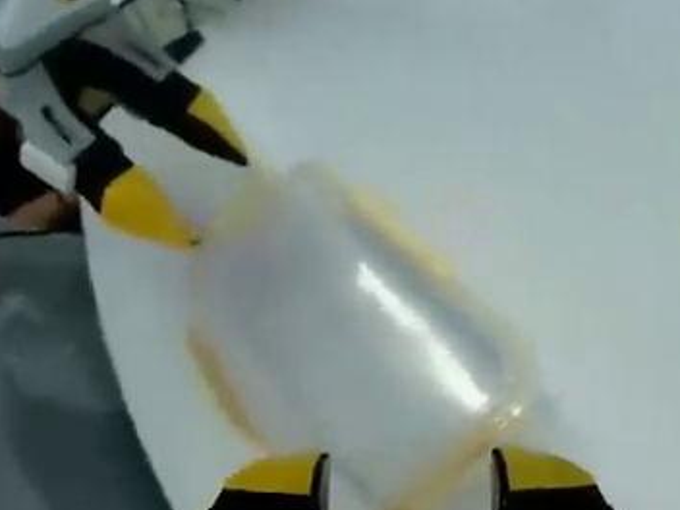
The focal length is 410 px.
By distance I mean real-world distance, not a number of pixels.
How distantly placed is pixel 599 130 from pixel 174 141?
1.420 ft

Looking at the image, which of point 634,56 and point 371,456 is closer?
point 371,456

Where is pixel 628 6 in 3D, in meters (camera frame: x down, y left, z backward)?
(-0.259, -0.280, -0.281)

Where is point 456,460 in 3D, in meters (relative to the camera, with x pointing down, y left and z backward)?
(0.106, -0.057, -0.185)

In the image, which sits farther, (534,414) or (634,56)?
(634,56)

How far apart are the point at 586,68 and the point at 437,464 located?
1.026ft

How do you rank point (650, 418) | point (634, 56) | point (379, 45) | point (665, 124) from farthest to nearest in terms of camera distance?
point (379, 45) → point (634, 56) → point (665, 124) → point (650, 418)

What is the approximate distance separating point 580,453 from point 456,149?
21.2 cm

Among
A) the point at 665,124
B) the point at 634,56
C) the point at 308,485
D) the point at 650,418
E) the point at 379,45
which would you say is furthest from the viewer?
the point at 379,45

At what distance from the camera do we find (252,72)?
1.474ft

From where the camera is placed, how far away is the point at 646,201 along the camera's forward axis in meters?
0.200

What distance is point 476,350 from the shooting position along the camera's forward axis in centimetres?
20.8

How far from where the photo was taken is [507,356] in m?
0.200

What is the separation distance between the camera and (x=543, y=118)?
25.8cm

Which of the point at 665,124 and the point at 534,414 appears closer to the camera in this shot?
the point at 534,414

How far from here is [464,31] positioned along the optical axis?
339 millimetres

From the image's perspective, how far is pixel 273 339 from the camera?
0.868 feet

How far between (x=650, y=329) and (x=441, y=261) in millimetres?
130

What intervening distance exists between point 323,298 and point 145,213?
128 mm

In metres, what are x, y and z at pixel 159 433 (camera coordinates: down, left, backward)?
(0.133, 0.142, -0.269)

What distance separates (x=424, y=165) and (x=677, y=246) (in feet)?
0.588

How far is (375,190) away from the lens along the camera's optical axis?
28.7 cm

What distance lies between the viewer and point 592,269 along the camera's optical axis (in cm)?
19.9
